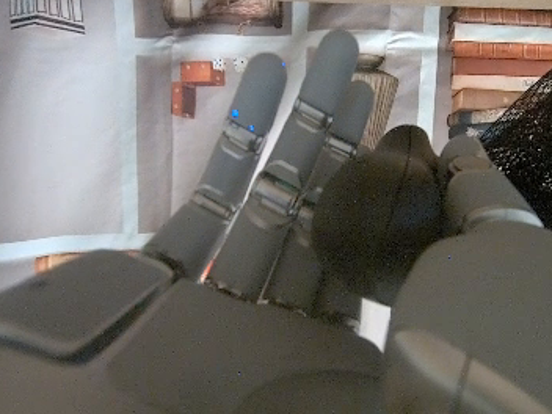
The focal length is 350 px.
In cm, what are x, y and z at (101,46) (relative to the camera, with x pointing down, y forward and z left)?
(-15.9, 41.4, 18.3)

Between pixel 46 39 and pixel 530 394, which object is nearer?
pixel 530 394

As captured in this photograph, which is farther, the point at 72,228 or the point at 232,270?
the point at 72,228

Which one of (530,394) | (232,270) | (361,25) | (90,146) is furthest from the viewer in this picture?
(90,146)

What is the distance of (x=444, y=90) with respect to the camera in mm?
382

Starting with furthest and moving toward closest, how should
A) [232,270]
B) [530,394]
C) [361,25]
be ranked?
[361,25] > [232,270] > [530,394]

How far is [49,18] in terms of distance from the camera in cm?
39.6

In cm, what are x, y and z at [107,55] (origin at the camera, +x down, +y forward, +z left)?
(-15.1, 41.7, 17.8)

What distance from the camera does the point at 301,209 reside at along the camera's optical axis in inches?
4.78

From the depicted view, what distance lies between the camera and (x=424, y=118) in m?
0.39

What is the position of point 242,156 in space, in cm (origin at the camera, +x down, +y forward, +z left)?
(-1.6, 12.5, 1.1)

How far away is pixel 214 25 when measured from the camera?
0.40 m

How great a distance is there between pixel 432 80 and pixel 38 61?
421 millimetres

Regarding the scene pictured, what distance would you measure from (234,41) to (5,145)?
0.26 m

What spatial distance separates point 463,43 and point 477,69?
0.03 metres

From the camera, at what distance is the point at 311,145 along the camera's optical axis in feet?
0.41

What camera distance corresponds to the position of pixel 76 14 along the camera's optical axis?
401 mm

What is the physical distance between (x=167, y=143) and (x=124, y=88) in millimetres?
71

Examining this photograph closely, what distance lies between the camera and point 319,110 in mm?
123

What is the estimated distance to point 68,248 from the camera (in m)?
0.44

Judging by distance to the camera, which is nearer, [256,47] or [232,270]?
[232,270]

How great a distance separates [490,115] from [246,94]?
1.199 feet

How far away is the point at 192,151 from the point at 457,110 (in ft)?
1.01
